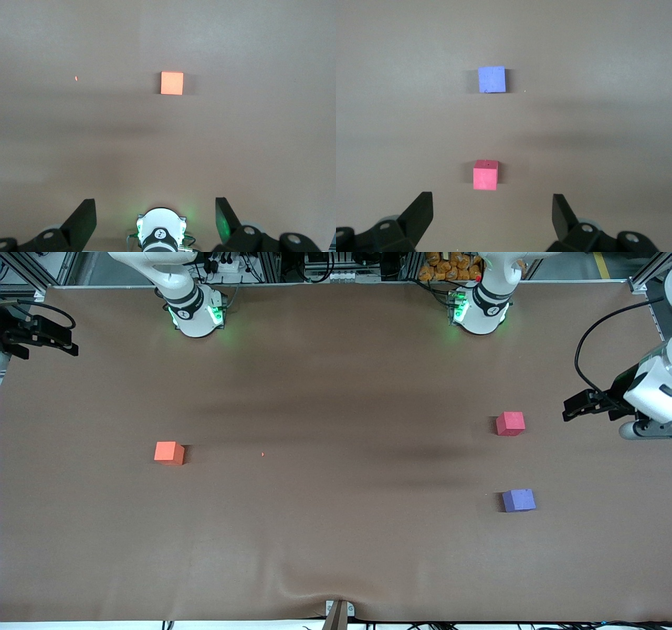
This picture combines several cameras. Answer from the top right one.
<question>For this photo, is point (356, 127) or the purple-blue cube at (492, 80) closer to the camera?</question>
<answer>The purple-blue cube at (492, 80), by the look of it.</answer>
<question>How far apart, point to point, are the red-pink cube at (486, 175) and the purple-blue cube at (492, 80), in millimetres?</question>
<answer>238 millimetres or so.</answer>
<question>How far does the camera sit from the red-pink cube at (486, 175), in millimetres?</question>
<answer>Roughly 522 millimetres.</answer>
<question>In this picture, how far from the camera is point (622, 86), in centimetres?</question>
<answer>Maybe 52.9 centimetres.</answer>
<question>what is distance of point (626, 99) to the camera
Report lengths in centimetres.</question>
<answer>53.6 centimetres, roughly.</answer>
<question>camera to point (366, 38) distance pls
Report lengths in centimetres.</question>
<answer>51.5 centimetres or so.</answer>
